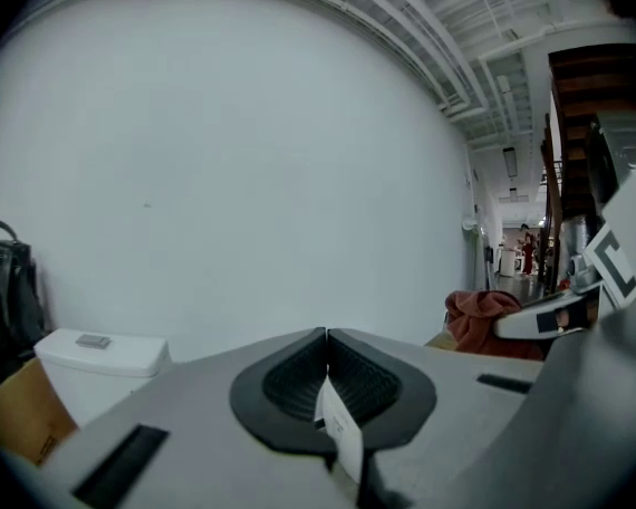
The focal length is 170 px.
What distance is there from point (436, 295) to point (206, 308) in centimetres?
139.3

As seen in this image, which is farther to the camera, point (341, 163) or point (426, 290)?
point (426, 290)

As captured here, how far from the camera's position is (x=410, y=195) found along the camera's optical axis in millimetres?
857

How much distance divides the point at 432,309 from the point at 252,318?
121.9cm

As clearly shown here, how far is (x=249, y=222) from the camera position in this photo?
1.545 feet

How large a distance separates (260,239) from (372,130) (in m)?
0.749

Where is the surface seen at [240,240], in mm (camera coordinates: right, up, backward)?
(-222, 39, -462)

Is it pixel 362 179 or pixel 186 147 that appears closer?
pixel 186 147

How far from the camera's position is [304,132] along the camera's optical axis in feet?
1.742

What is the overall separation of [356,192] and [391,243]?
31.3cm

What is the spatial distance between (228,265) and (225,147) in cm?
34.5

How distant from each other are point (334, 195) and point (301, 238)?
208 mm

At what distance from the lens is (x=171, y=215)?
1.199 feet

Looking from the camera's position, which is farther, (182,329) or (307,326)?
(307,326)

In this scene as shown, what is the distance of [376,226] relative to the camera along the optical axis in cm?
72.6

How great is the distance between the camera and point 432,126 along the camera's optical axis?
1053mm

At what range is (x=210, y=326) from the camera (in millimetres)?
428

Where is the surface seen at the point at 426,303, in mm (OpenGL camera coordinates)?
(750, -344, -1019)

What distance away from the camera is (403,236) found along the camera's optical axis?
2.730ft

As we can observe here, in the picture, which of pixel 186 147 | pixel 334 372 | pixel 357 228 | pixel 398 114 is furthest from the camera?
pixel 398 114

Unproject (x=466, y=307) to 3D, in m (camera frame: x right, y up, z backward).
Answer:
(0.156, -0.058, -0.138)

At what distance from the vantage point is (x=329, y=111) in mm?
574

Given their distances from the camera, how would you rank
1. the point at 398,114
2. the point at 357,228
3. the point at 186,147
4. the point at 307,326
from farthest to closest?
1. the point at 398,114
2. the point at 357,228
3. the point at 307,326
4. the point at 186,147
